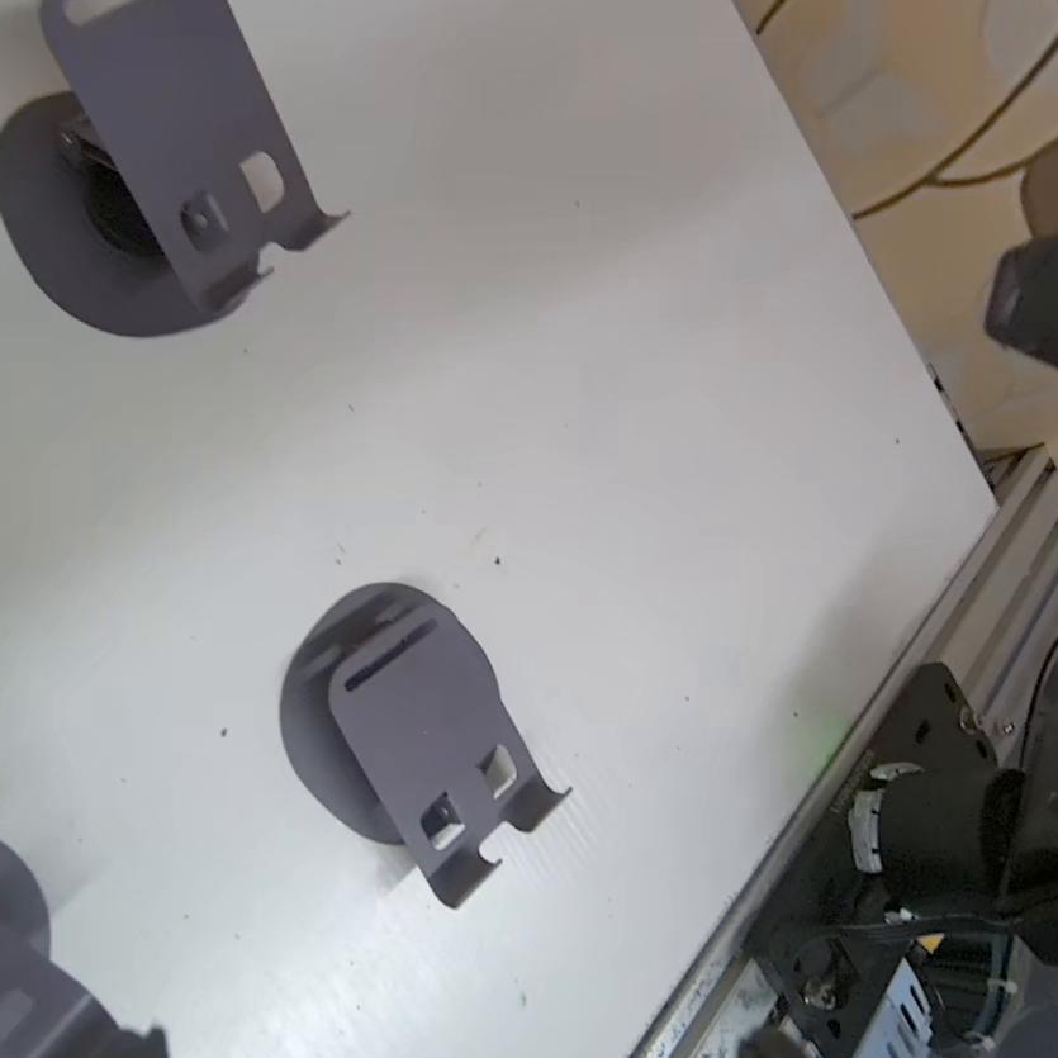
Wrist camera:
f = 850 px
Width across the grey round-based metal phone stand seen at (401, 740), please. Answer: About 3.6 inches, judging by the image.
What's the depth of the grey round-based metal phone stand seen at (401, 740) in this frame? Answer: Maybe 11.2 inches.
